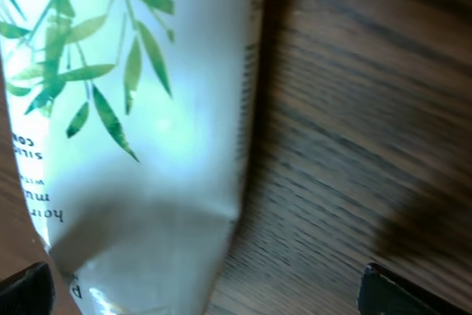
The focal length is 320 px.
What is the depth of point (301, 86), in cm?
8.9
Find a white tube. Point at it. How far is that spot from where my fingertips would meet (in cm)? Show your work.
Where the fingertips would meet: at (204, 280), depth ~ 9.5 cm
White tube: at (131, 62), depth ~ 6.6 cm
Forward = object depth - fingertip depth = 6.6 - 9.5 = -2.9 cm
Right of the fingertips ~ -1.5 cm
Down from the fingertips ~ -5.6 cm
Total distance = sqrt(forward**2 + right**2 + down**2) = sqrt((-2.9)**2 + (-1.5)**2 + (-5.6)**2) = 6.5 cm
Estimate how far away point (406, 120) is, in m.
0.080
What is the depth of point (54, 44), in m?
0.063
